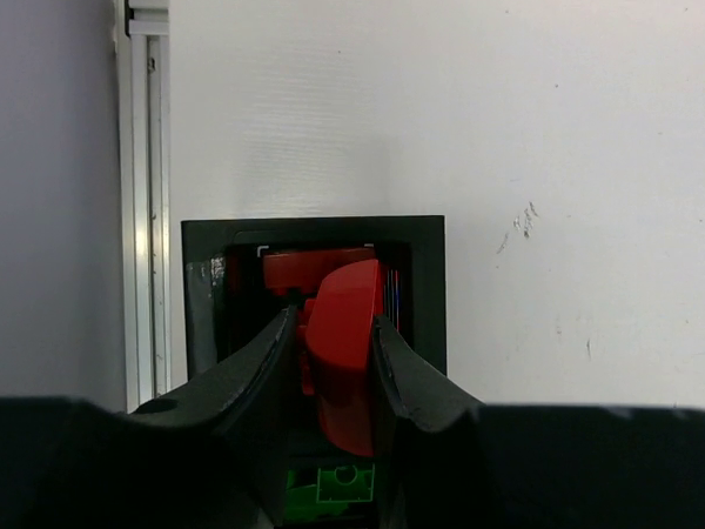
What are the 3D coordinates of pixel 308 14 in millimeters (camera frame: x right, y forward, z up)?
(-30, 308, 168)

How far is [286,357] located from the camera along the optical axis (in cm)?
11.0

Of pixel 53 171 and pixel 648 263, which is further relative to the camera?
pixel 648 263

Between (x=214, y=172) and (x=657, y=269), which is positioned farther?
(x=657, y=269)

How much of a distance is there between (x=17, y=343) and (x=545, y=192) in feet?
1.093

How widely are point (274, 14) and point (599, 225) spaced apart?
0.893 feet

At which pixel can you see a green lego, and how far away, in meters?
(343, 484), 0.256 meters

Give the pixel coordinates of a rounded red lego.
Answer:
[343, 333]

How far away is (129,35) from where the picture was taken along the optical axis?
1.042 feet

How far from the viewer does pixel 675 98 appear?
334 millimetres

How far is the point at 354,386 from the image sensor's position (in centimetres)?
12.3

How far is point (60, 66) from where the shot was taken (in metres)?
0.262

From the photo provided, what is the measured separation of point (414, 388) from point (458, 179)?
0.259 metres

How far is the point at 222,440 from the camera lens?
6.0cm

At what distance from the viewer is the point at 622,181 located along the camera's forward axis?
333 mm

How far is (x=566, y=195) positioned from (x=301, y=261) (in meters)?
0.204

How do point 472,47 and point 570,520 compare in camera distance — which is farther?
point 472,47

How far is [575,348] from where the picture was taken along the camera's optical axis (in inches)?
13.19

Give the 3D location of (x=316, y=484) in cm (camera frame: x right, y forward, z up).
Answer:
(-2.0, 25.4, -12.2)
